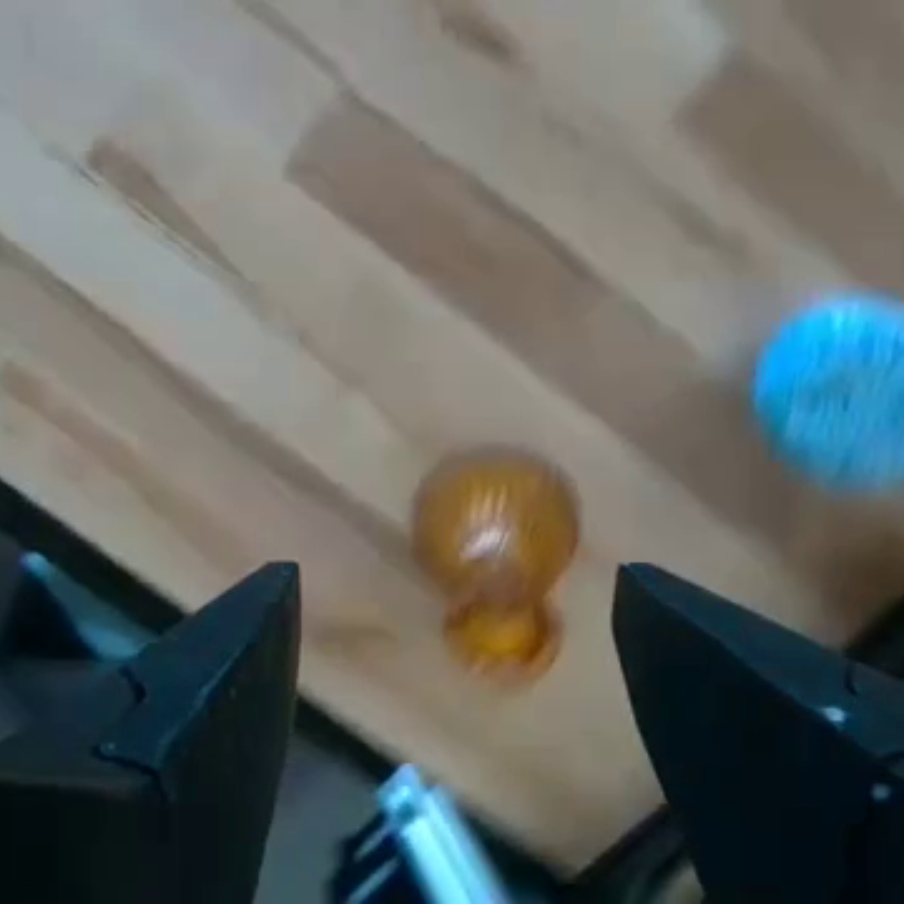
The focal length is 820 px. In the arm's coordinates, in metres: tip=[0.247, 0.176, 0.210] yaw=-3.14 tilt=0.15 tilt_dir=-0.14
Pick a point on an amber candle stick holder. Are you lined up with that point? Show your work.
Amber candle stick holder: at (493, 505)
Spot straight below the gripper: (506, 315)
Error right in the image ≈ 0.000 m
Error up in the image ≈ -0.069 m
Image right, in the arm's axes = (cos(yaw), sin(yaw)) = (cos(-3.14), sin(-3.14)) = (-1.000, -0.002)
Image up, in the arm's axes = (-sin(yaw), cos(yaw)) = (0.002, -1.000)
Move = error right · image right + error up · image up = 0.000 · (-1.000, -0.002) + (-0.069) · (0.002, -1.000) = (0.000, 0.069) m
New position = tip + move = (0.247, 0.176) + (0.000, 0.069) = (0.247, 0.245) m
Distance to move = √(0.000² + 0.069²) = 0.069 m
Lined up (within 0.02 m)? 0.069 ≥ 0.02, so no
